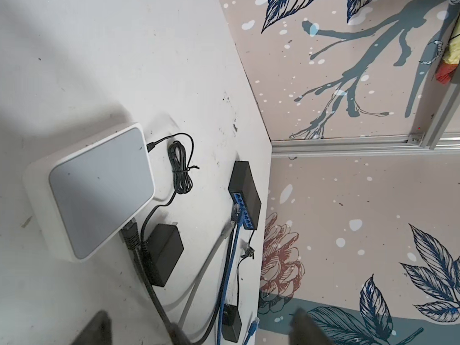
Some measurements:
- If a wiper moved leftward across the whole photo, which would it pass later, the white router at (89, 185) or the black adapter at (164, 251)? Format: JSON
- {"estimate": "the white router"}
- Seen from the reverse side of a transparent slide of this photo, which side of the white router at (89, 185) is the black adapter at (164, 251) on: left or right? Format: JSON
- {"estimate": "left"}
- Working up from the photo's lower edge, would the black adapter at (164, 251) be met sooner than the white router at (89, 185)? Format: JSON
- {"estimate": "yes"}
